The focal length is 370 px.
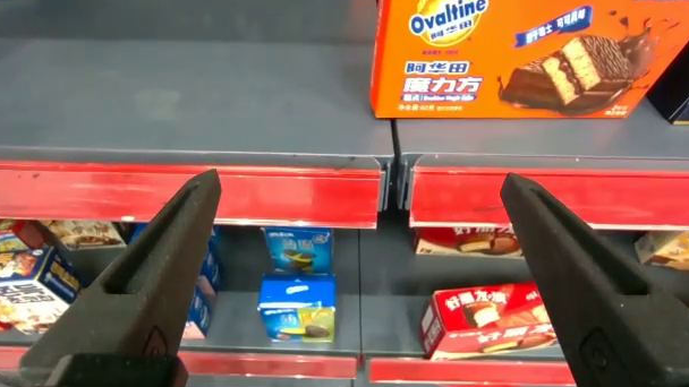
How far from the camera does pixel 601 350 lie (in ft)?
0.259

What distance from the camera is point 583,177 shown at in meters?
0.238

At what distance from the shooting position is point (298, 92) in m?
0.291

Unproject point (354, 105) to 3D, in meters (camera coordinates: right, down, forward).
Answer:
(0.007, -0.067, 0.282)

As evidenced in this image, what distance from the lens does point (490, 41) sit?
0.718ft

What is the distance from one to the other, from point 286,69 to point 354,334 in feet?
1.425

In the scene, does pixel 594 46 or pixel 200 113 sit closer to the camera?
pixel 594 46

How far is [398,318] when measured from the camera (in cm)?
60.3

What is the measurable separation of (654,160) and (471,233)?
405mm

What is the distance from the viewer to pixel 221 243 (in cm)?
66.0

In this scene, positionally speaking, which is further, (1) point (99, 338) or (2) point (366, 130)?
(2) point (366, 130)

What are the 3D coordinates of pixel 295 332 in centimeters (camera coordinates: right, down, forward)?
(-7.2, 20.2, 53.9)

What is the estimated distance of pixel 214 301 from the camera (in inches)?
23.45

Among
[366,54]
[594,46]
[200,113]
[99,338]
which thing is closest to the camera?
[99,338]

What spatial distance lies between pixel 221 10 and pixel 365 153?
0.786 ft

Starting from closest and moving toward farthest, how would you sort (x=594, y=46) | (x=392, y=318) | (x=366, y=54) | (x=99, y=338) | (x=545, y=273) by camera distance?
(x=99, y=338) → (x=545, y=273) → (x=594, y=46) → (x=366, y=54) → (x=392, y=318)

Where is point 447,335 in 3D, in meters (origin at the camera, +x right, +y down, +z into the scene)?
(0.133, 0.186, 0.486)

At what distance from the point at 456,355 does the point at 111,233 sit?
1.947ft

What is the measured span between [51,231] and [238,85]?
56.0 centimetres

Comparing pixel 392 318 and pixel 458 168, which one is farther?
pixel 392 318

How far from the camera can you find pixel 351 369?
0.581 m

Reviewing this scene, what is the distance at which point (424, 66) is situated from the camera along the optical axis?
230mm

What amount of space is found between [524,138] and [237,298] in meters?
0.504
